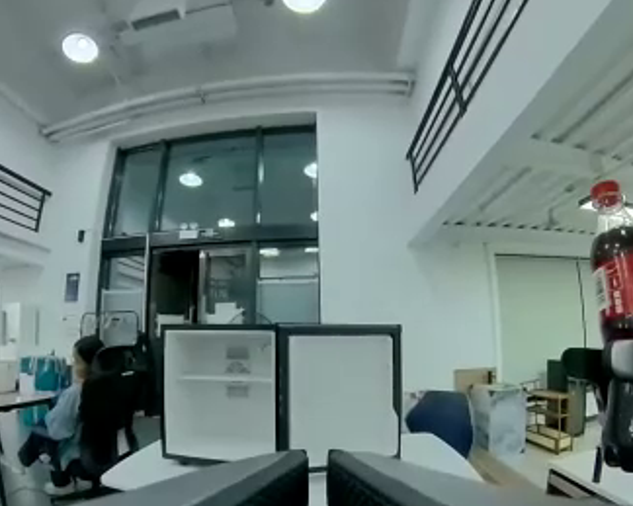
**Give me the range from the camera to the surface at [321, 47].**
Somewhere near 13.2 feet.

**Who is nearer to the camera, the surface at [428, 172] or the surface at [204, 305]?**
The surface at [428, 172] is nearer the lens.

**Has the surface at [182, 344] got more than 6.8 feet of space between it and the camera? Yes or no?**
No

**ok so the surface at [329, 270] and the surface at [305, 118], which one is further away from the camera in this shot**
The surface at [305, 118], I'd say.

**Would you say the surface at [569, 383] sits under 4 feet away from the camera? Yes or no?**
No

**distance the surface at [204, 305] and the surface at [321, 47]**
Best guess: 13.6 feet.

